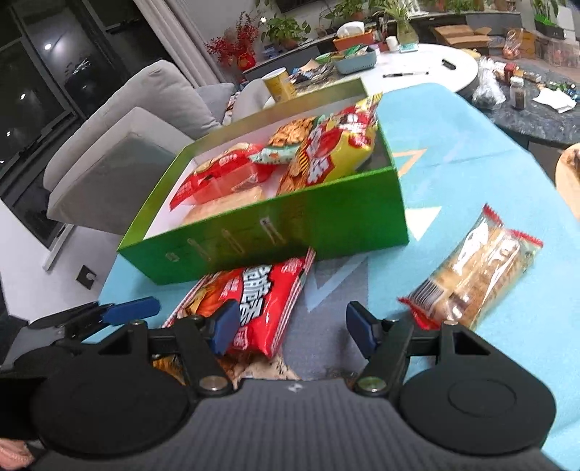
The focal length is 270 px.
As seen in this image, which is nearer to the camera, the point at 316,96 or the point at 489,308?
the point at 489,308

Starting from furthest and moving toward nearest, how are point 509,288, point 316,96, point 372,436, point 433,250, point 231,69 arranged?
point 231,69
point 316,96
point 433,250
point 509,288
point 372,436

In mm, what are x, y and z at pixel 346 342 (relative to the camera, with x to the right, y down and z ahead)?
(34, 65, 162)

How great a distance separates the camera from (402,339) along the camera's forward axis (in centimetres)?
7.7

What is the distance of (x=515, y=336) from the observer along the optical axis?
0.110 m

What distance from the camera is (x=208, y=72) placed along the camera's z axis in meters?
1.904

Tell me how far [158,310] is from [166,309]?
0.040 metres

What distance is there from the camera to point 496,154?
0.197m

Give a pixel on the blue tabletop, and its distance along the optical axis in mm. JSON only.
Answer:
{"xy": [453, 145], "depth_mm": 230}

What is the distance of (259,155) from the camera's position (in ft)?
0.923

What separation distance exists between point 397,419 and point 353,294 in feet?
0.463

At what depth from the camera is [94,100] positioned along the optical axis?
3.758 feet

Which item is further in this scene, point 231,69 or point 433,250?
point 231,69

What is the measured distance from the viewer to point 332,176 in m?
0.171

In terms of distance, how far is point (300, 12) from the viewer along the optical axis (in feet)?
5.441

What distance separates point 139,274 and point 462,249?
0.371 m

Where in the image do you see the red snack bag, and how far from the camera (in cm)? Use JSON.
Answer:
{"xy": [250, 308], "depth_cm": 15.1}

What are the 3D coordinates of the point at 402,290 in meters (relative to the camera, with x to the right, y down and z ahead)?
(0.073, 0.032, 0.167)

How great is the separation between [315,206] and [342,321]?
0.078 metres

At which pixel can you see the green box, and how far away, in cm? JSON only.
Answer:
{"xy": [326, 225], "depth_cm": 18.2}
